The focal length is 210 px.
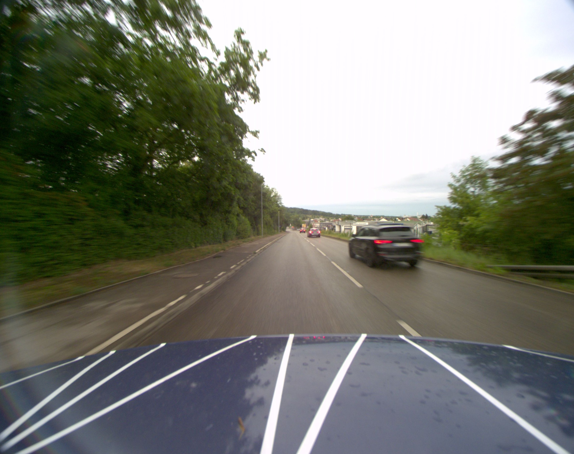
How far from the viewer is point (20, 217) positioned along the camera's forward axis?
5072mm

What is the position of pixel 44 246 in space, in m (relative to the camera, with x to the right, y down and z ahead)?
(-6.27, 0.51, 5.68)

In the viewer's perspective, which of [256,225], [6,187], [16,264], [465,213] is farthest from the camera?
[256,225]

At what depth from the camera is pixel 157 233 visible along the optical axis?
10333mm

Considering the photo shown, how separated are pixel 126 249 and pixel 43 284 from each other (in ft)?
9.13

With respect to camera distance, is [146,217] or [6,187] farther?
[146,217]

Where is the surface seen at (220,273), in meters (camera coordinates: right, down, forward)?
(-2.46, 1.72, 7.96)

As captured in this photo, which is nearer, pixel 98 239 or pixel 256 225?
pixel 98 239

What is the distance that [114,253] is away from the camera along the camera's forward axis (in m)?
7.93

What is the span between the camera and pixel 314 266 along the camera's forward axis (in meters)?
8.90

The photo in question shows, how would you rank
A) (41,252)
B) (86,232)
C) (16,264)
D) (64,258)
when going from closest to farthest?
(16,264)
(41,252)
(64,258)
(86,232)

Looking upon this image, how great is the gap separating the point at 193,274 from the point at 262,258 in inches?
187

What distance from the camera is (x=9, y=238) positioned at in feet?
16.2

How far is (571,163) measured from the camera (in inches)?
203

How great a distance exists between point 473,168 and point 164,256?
815 inches

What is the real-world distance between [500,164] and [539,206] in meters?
2.13

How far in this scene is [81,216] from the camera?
6.43 m

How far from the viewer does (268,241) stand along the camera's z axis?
81.2ft

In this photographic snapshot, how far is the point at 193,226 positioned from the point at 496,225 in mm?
16938

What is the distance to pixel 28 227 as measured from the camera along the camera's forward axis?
5274 mm

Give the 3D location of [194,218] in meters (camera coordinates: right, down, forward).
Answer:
(-6.88, -0.62, 16.04)

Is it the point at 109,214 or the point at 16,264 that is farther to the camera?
the point at 109,214

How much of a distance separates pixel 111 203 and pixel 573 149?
55.5ft
